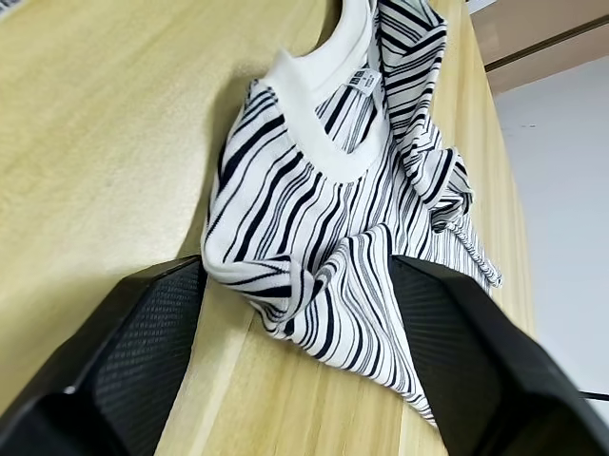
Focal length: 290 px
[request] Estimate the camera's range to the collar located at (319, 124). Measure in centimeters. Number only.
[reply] 14.8
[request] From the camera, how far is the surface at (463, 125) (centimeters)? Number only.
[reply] 40.5
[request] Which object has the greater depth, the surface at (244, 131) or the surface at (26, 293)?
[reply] surface at (244, 131)
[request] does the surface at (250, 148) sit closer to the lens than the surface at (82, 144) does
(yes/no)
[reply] no
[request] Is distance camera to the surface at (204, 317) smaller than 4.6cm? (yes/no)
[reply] no
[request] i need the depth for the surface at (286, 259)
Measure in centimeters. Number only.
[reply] 9.5
